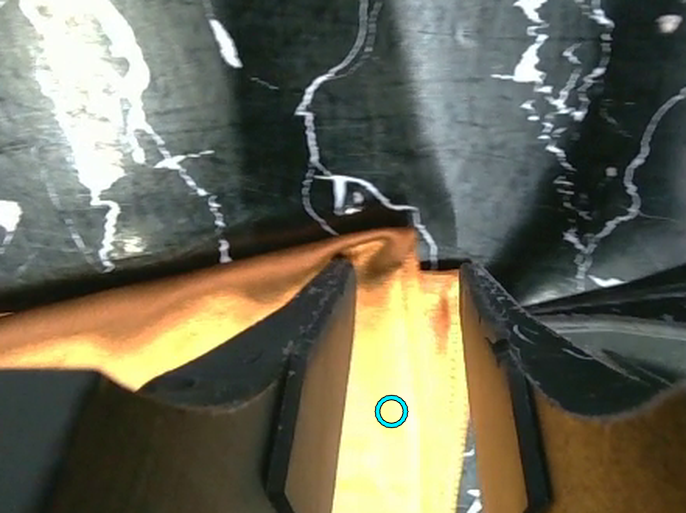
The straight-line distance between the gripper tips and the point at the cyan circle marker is 4.8 centimeters.
